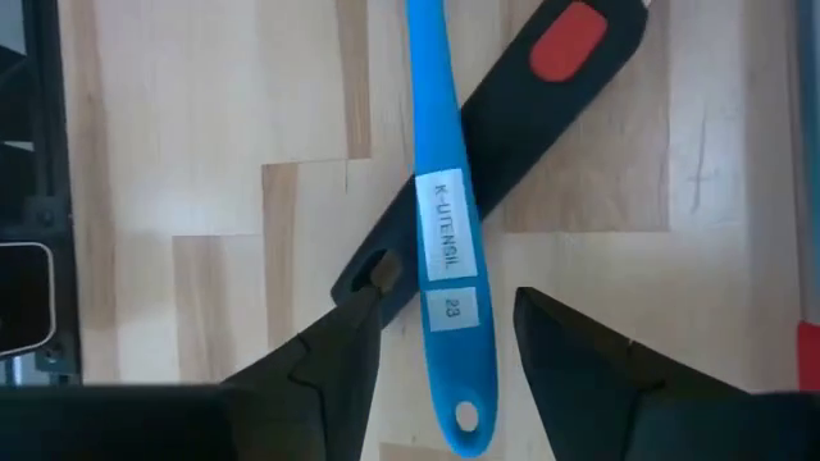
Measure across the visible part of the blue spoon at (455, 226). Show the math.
Actual span ≈ 1.4 cm
Edges: (418, 230), (480, 225)
Span in pixels = √((480 − 418)² + (230 − 225)²) = 62 px
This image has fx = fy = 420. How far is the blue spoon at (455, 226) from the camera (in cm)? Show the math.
Depth = focal length × actual span / span in pixels = 420 × 1.4 / 62 = 9.5 cm
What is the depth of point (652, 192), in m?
0.118
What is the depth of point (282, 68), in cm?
14.9
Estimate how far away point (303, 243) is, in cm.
15.0
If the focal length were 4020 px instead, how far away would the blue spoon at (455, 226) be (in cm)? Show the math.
Depth = focal length × actual span / span in pixels = 4020 × 1.4 / 62 = 90.8 cm
